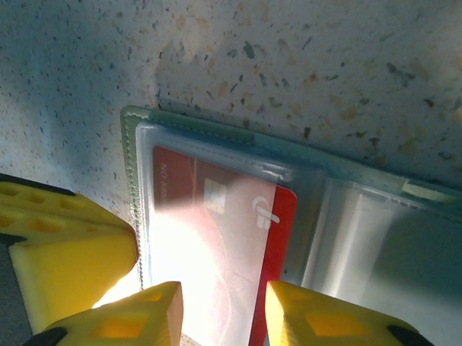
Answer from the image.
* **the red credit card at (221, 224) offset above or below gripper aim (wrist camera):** up: 16 mm
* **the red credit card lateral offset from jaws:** left: 1 mm
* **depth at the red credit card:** 100 mm
